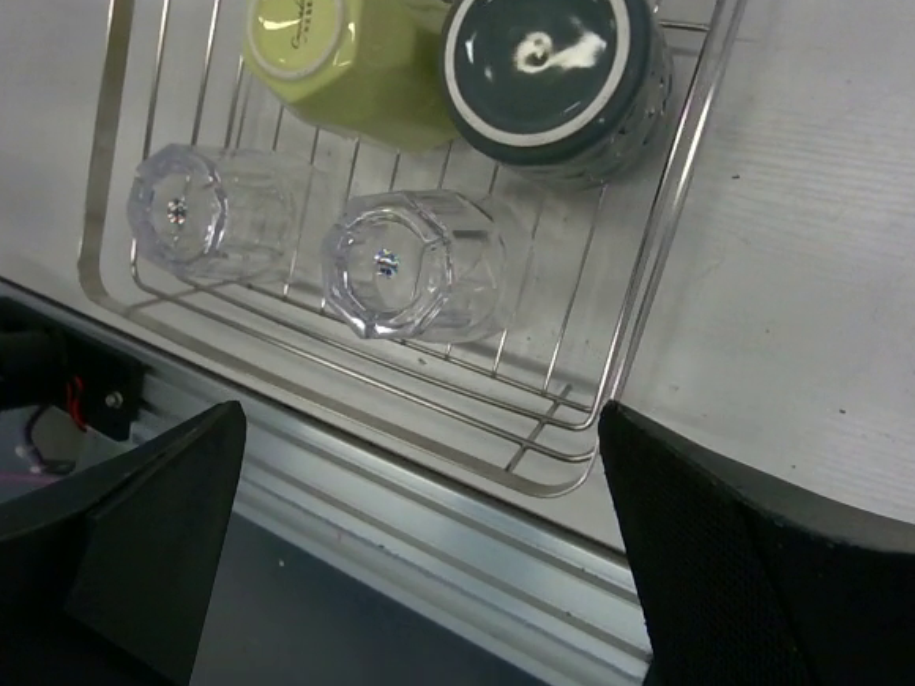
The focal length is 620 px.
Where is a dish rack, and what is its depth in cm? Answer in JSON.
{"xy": [507, 407], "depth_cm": 36.8}
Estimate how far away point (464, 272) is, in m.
0.264
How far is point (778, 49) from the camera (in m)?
0.294
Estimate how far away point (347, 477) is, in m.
0.422
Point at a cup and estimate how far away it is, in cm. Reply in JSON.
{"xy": [418, 265], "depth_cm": 26.0}
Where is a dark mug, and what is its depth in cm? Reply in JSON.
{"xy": [556, 54], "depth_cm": 22.6}
